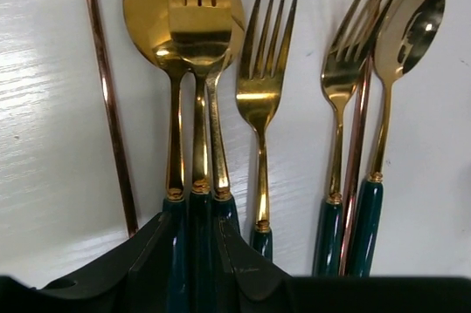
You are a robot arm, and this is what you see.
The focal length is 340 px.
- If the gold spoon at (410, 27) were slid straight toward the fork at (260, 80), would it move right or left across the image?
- Left
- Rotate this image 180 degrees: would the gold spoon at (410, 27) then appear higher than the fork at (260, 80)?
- No
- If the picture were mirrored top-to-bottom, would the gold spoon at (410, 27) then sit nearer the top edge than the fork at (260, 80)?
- No
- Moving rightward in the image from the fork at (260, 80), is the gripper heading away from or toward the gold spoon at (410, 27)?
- Toward
